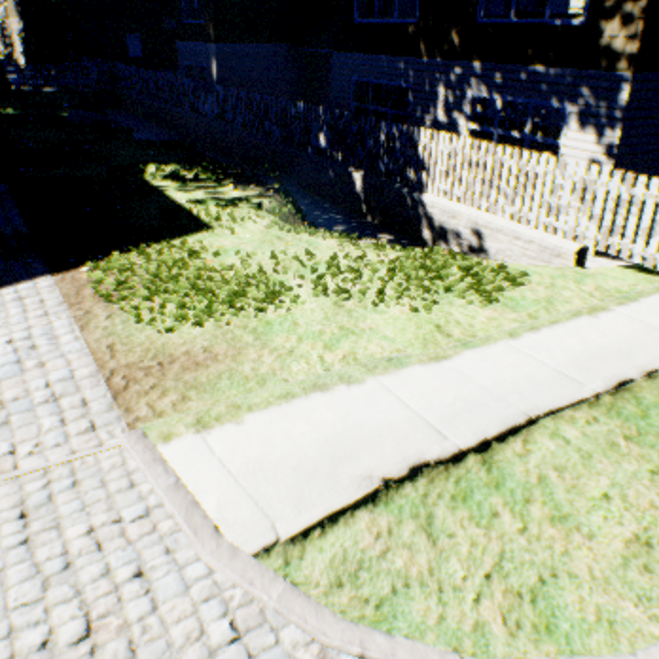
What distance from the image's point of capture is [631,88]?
10899 mm

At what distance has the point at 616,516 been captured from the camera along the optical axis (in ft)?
13.8

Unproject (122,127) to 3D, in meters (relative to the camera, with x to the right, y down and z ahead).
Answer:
(-6.90, -6.72, 19.61)

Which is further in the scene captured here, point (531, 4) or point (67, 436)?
point (531, 4)

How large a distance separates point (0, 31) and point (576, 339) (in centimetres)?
6324

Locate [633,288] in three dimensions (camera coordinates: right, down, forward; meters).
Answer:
(4.06, -0.57, 8.19)

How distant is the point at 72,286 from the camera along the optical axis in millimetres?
7723

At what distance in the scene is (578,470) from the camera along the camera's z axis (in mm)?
4620

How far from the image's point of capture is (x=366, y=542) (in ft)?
12.9

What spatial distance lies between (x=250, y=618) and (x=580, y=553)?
207cm

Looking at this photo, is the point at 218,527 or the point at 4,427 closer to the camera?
the point at 218,527

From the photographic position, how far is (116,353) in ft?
20.3

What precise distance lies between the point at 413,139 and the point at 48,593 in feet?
36.1

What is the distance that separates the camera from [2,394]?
5443 mm

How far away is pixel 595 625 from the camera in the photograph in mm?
3451

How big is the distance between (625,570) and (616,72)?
397 inches

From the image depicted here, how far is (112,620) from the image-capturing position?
341 cm

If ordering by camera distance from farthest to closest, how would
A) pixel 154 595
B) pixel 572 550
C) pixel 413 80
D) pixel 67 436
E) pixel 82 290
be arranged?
pixel 413 80 → pixel 82 290 → pixel 67 436 → pixel 572 550 → pixel 154 595

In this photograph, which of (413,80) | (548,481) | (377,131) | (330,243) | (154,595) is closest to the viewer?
(154,595)

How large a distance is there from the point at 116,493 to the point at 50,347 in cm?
255

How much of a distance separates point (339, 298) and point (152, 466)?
358cm

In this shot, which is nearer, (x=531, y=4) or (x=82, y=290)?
(x=82, y=290)

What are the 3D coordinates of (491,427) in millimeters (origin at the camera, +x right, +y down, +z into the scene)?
(1327, 790, 5081)
